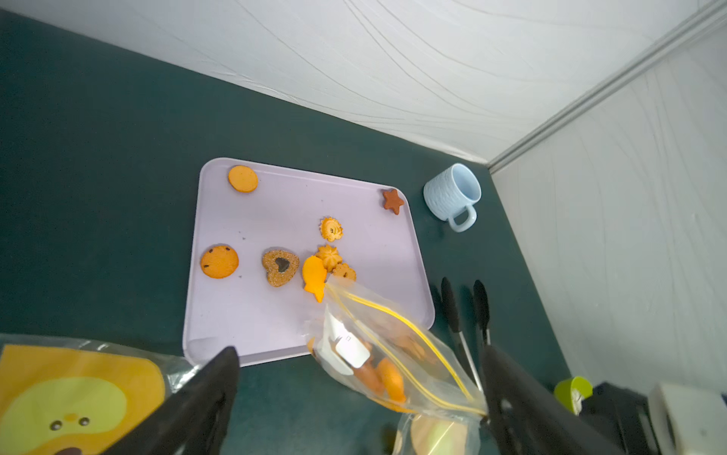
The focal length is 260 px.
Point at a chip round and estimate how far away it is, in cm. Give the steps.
Position in the image: (218, 262)
Endpoints: (207, 249), (231, 274)
Size in pixels = √((231 − 207)² + (274 − 249)²) = 35 px
Actual size ≈ 4.2 cm
Distance = focal length × actual size ÷ size in pixels = 260 × 4.2 ÷ 35 = 31.2 cm
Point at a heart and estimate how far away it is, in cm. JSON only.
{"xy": [281, 266], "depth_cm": 35.8}
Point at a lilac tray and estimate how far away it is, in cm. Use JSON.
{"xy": [256, 315], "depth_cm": 32.5}
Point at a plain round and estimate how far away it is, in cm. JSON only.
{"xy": [243, 179], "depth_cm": 38.3}
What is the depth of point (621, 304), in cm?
56.9
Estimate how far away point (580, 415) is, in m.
0.243
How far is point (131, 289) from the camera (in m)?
0.277
